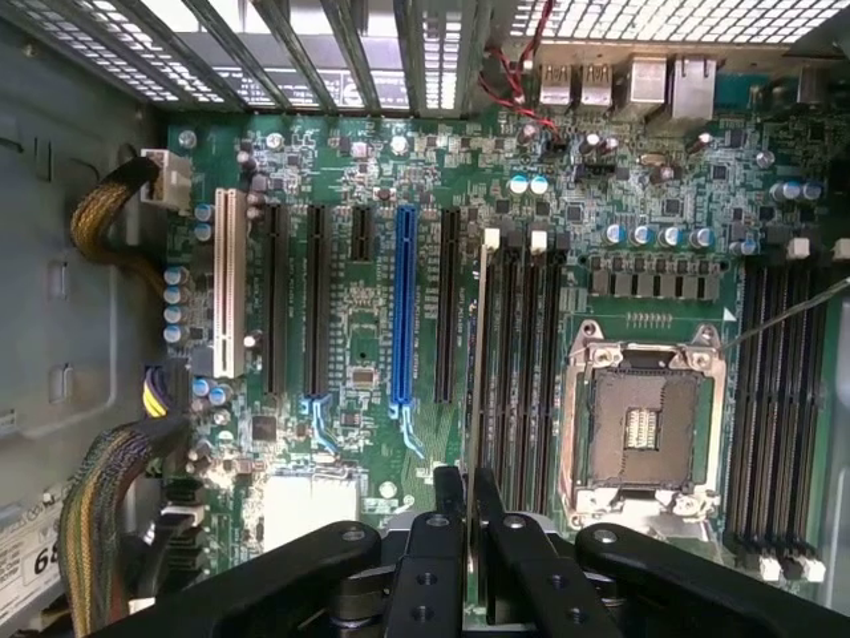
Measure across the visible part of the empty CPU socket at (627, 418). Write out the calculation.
True span ≈ 7.6 cm
Edges: (564, 416), (722, 423)
Span in the image = sqrt((722 - 564)^2 + (423 - 416)^2) = 158 px
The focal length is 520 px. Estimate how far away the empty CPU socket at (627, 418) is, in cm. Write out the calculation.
Depth = focal length * true span / span in the image = 520 * 7.6 / 158 = 25.0 cm
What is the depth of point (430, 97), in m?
0.215
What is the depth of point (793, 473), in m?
0.248
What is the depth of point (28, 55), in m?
0.171
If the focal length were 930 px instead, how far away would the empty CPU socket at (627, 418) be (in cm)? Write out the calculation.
Depth = focal length * true span / span in the image = 930 * 7.6 / 158 = 44.7 cm
